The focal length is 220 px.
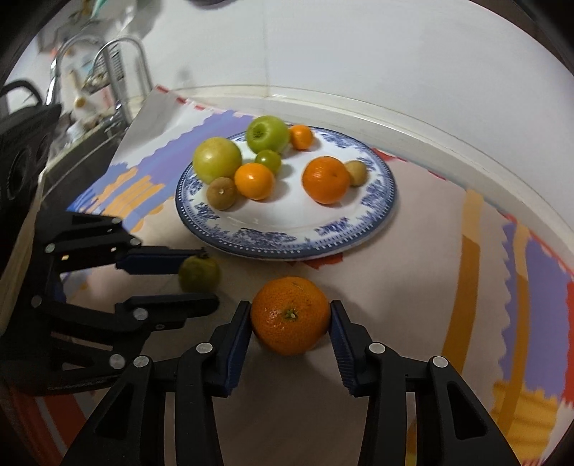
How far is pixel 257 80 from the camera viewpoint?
0.28 m

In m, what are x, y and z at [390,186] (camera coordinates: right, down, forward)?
(0.095, -0.057, 0.189)

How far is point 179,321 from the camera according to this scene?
0.10 metres

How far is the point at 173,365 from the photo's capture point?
66 mm

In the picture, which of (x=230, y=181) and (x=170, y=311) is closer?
(x=170, y=311)

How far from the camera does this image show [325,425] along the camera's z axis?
9.2 centimetres

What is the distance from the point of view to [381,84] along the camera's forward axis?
0.629 ft

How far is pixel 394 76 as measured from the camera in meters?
0.18

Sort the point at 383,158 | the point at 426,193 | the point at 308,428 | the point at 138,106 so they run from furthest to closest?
the point at 138,106, the point at 383,158, the point at 426,193, the point at 308,428

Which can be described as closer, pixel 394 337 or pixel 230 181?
pixel 394 337

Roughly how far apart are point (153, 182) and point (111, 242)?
16.1cm

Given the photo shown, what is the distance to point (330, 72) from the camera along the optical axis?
0.21 metres

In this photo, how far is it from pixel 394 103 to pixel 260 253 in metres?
0.23

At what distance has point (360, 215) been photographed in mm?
171

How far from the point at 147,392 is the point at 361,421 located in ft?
0.36

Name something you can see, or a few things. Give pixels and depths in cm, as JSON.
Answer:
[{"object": "orange", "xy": [290, 314], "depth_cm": 9.6}]

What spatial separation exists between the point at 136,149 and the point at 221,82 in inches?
8.00

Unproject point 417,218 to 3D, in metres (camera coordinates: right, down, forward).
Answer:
(0.119, -0.027, 0.182)
